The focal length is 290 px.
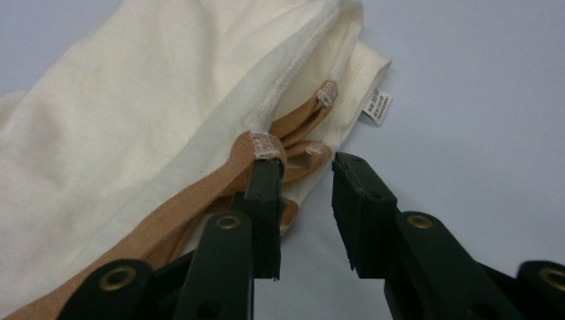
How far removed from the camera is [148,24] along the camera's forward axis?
0.17 m

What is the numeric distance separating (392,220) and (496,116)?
0.13 meters

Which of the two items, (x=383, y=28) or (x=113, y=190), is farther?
(x=383, y=28)

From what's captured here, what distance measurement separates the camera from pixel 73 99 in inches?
5.84

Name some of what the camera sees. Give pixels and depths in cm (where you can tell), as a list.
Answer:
- small label [377,106]: 15.4 cm
- tan strap [267,151]

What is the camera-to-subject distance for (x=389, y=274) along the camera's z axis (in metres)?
0.07

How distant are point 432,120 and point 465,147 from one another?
0.071 ft

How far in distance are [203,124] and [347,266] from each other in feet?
0.31

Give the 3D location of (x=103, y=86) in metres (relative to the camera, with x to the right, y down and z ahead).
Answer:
(-0.094, -0.039, 0.152)

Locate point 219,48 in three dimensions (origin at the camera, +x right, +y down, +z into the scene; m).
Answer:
(-0.035, -0.063, 0.163)

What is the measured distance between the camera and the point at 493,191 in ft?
0.47

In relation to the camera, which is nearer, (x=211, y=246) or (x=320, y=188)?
(x=211, y=246)

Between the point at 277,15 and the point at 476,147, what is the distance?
0.13m

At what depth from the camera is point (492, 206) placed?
0.465ft

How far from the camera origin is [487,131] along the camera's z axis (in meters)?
0.15

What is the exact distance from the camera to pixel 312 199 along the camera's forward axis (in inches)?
5.31

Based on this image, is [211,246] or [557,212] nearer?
[211,246]

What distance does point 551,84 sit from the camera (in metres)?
0.16
